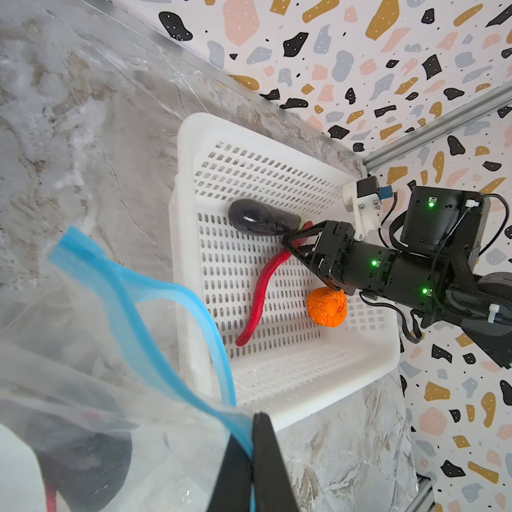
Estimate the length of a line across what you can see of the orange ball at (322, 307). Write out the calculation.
Actual size ≈ 5.8 cm
Endpoints: (307, 307), (347, 307)
Size in the image = 347 - 307 = 40 px
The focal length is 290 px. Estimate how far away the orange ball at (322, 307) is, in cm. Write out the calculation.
Distance from the camera = focal length × actual size / size in the image = 290 × 5.8 / 40 = 42.0 cm
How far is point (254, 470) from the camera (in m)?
0.071
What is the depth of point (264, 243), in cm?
42.7
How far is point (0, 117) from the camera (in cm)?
24.4
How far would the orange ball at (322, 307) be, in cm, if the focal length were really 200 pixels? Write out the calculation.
Distance from the camera = focal length × actual size / size in the image = 200 × 5.8 / 40 = 29.0 cm
